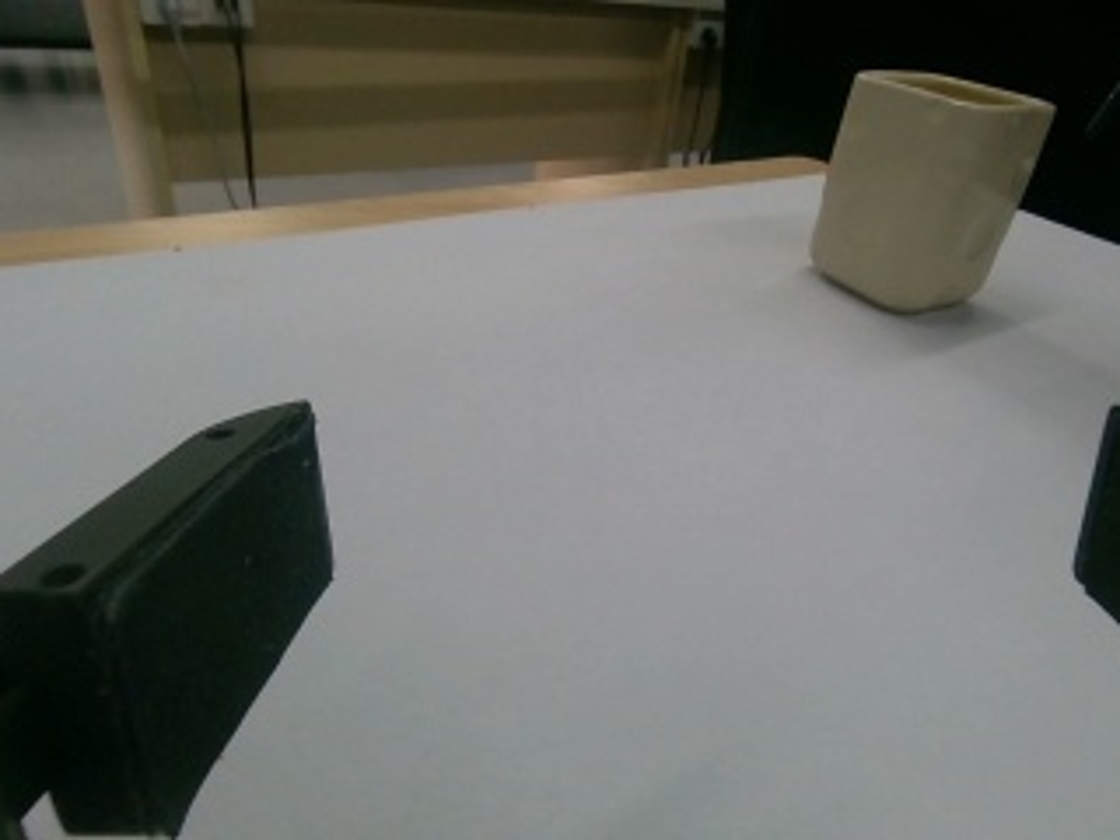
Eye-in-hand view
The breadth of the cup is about 98 mm.
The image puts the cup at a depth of 369 mm.
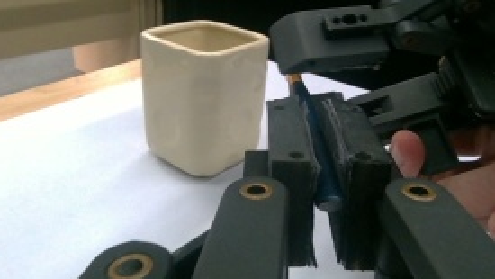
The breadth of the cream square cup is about 97 mm.
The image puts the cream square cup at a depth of 282 mm.
